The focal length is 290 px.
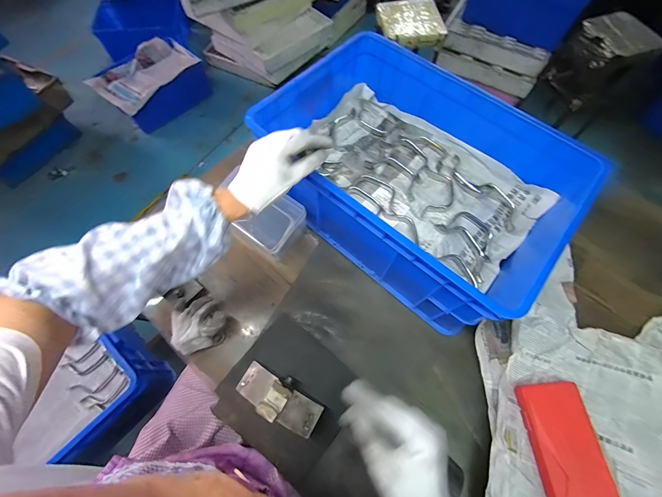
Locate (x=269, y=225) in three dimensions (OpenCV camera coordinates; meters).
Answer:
(-0.116, -0.044, 0.541)

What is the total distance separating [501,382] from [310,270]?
406 millimetres

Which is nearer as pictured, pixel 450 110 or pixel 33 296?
pixel 33 296

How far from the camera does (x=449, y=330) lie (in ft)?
1.77

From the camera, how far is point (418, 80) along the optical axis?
59.8 cm

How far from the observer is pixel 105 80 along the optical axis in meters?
1.67

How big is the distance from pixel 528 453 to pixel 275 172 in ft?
1.96

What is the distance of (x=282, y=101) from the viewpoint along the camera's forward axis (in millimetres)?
528

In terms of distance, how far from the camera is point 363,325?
23.25 inches

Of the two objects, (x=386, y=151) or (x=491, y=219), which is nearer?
(x=491, y=219)

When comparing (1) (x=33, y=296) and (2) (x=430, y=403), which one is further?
(2) (x=430, y=403)

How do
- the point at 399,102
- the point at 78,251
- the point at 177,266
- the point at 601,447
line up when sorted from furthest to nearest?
the point at 399,102 > the point at 601,447 > the point at 177,266 > the point at 78,251

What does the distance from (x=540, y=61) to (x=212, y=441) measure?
7.093ft

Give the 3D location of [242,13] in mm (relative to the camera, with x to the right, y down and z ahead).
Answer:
(-497, -1324, 1622)

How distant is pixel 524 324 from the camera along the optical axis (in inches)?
20.40

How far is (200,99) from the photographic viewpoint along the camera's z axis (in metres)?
1.84

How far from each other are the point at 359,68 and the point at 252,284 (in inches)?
20.86

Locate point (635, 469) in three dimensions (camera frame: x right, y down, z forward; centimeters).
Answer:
(47.3, 34.3, 44.6)

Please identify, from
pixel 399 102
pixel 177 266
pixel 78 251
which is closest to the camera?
pixel 78 251

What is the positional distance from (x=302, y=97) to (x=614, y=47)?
1627 mm

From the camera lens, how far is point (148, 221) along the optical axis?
337 mm

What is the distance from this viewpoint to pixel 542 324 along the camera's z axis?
0.53 meters

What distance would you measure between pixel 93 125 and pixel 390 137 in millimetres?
2079
